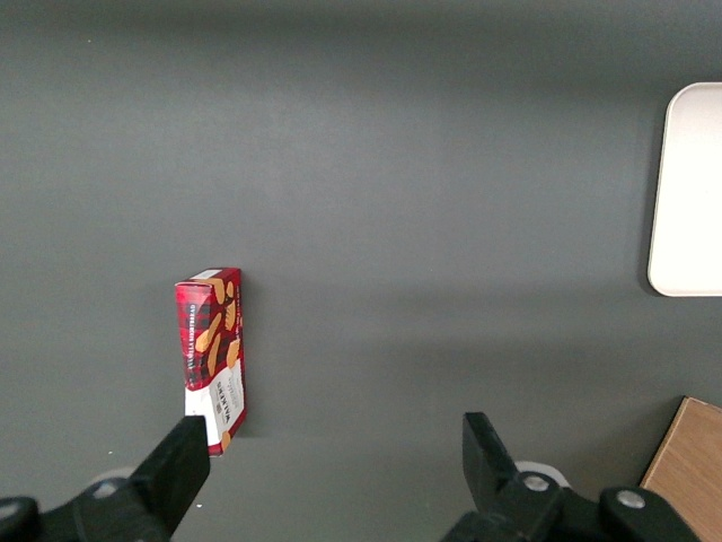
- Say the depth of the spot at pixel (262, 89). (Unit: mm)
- 509 mm.
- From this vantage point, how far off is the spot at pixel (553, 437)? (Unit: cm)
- 58.5 cm.
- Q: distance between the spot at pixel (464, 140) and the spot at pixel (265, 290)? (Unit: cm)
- 30.3 cm.
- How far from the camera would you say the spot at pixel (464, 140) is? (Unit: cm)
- 52.1 cm.
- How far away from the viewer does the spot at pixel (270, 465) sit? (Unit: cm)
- 58.5 cm.
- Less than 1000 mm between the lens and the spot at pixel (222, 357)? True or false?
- True.
